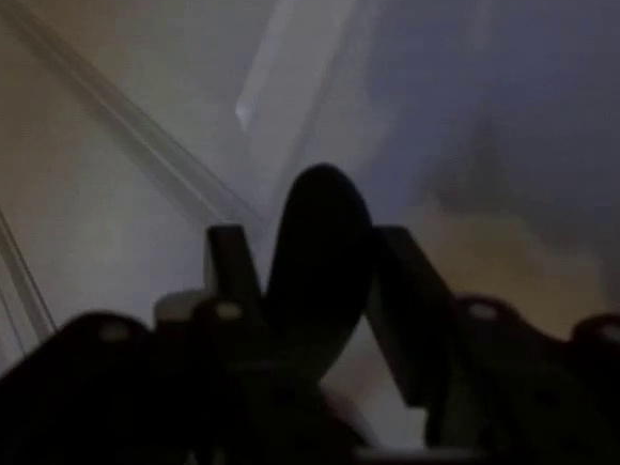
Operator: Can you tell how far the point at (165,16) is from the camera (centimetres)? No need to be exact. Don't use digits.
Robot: Thirty-six centimetres
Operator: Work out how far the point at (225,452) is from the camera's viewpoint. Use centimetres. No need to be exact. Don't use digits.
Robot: Ten centimetres
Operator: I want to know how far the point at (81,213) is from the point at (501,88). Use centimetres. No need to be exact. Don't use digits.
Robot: Twenty-six centimetres
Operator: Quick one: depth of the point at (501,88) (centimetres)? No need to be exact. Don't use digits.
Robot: Twenty-one centimetres
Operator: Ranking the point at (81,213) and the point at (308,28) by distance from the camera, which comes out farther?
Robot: The point at (81,213)
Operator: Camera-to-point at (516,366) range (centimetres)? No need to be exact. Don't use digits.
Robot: Twelve centimetres
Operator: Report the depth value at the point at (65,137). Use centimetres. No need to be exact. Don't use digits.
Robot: Forty-four centimetres
